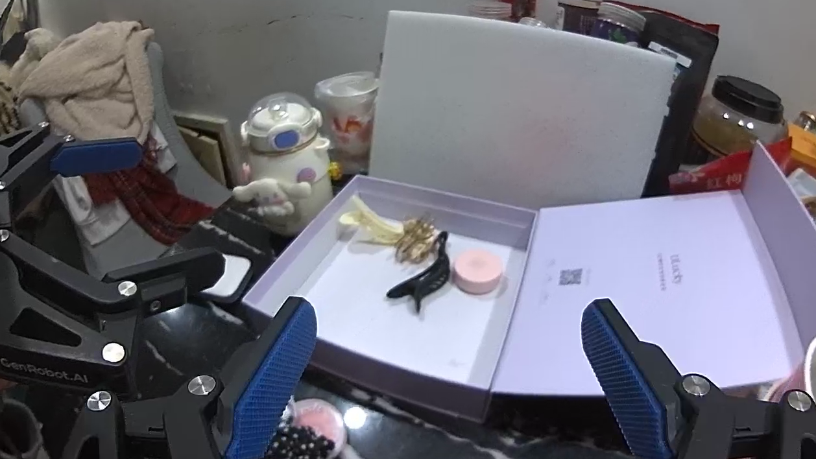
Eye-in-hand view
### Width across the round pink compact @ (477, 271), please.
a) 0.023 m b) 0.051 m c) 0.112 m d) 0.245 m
b)

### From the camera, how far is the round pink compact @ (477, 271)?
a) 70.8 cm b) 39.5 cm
b)

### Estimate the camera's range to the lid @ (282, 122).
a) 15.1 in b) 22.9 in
a)

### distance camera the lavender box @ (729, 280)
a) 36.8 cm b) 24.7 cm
b)

